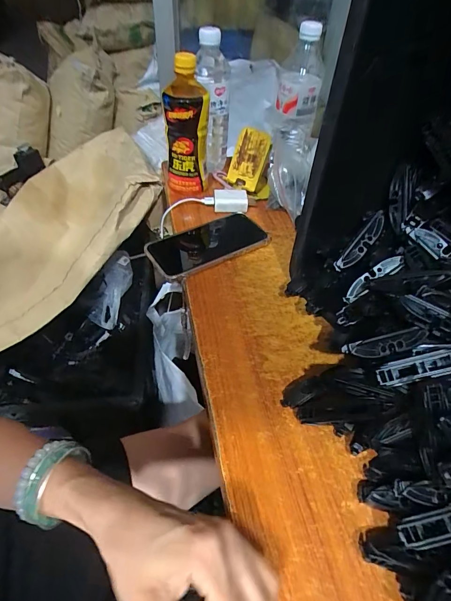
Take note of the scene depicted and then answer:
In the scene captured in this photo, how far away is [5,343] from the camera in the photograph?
69.5 cm

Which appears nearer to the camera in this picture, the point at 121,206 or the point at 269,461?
the point at 269,461

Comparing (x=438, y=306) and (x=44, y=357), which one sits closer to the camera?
(x=438, y=306)

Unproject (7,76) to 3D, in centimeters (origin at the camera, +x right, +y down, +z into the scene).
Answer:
(-70.1, -72.1, 111.8)

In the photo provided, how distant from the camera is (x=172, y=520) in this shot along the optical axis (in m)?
0.216

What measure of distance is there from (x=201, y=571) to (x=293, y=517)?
0.107 metres

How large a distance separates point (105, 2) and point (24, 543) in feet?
5.954

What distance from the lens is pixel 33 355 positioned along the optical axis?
74.8cm

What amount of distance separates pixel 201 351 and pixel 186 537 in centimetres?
19.4

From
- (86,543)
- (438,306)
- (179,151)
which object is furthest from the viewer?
(179,151)

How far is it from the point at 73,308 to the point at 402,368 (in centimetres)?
73.4

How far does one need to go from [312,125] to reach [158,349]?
0.529m

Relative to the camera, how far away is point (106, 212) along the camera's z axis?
75.9cm

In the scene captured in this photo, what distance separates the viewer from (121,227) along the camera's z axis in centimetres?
70.8

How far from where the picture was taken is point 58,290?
2.397 feet

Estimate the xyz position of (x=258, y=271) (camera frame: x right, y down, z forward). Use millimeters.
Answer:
(45, -39, 468)

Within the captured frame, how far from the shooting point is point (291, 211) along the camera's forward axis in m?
0.539

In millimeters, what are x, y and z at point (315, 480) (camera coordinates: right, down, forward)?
(76, 153, 294)

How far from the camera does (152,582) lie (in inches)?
7.65

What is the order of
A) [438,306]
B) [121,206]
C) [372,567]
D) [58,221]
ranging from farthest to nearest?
[58,221] → [121,206] → [438,306] → [372,567]

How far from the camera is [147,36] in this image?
1.532 metres

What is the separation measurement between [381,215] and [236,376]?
0.238 m

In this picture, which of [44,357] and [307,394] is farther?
[44,357]
